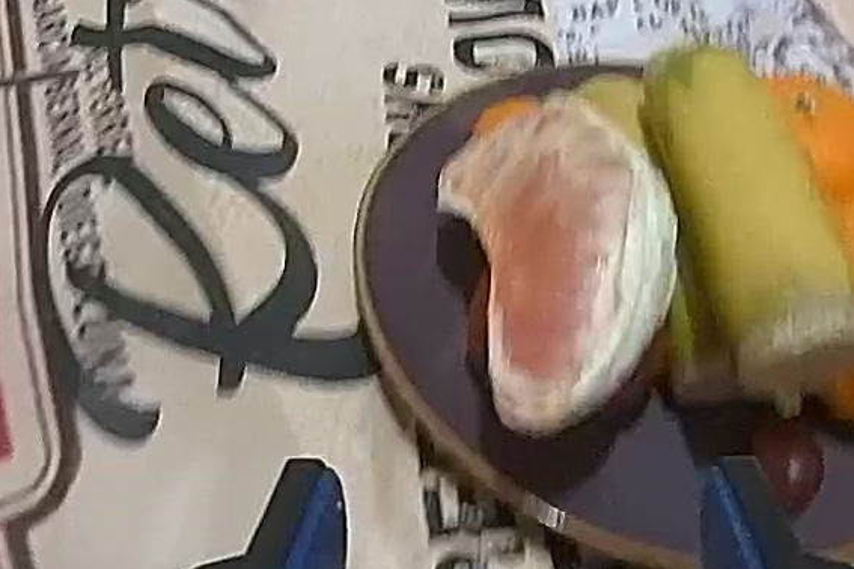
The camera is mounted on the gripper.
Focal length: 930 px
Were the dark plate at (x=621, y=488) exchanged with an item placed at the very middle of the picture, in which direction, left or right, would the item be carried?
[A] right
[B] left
[A] right
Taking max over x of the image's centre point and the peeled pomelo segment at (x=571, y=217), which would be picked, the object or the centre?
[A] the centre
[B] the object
[B] the object
